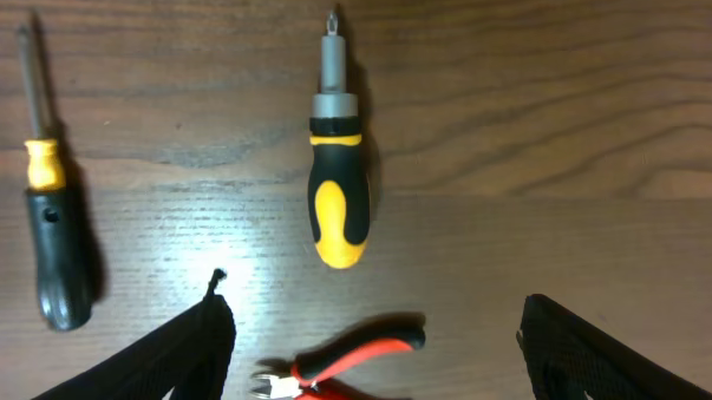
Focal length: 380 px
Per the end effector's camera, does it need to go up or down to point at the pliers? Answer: Down
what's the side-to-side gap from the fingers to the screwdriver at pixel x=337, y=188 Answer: Left by 1.8 centimetres
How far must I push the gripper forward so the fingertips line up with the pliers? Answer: Roughly 9.6 centimetres
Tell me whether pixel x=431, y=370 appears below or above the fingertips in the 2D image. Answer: Below
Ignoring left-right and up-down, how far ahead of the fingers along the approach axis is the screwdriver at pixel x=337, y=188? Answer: Roughly 8.8 centimetres
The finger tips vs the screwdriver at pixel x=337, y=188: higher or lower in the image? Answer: Lower
